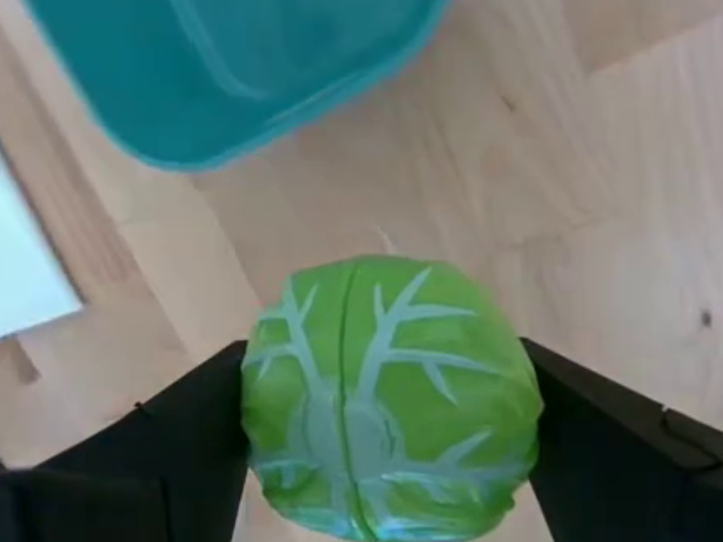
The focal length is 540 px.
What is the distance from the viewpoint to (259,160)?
0.201 m

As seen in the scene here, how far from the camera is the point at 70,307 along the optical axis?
0.789 feet

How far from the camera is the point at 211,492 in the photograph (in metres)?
0.073

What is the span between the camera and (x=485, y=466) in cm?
7.4

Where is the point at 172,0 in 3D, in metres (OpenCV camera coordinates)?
(-0.064, -0.092, 0.178)

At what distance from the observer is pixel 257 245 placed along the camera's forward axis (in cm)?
21.5

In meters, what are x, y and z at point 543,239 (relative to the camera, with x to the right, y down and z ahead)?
(0.063, -0.011, 0.191)

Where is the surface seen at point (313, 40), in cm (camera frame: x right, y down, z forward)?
(-1.6, -7.6, 17.8)

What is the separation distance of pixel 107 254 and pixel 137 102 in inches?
3.94

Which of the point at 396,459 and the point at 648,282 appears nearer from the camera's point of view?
the point at 396,459

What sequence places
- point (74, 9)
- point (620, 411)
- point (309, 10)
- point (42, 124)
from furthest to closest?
point (42, 124) → point (309, 10) → point (74, 9) → point (620, 411)

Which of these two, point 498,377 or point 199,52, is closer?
point 498,377

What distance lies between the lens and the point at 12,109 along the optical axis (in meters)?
0.213

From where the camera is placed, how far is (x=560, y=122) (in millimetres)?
175

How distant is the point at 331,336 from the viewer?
7.7cm

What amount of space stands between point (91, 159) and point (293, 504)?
185mm

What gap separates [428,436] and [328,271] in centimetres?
2.9

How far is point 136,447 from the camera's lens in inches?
2.37

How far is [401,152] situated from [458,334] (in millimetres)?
124

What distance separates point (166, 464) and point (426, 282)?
1.68 inches

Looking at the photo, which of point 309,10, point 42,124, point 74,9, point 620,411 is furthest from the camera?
point 42,124

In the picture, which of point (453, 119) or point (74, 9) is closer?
point (74, 9)

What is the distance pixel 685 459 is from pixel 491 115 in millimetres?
137
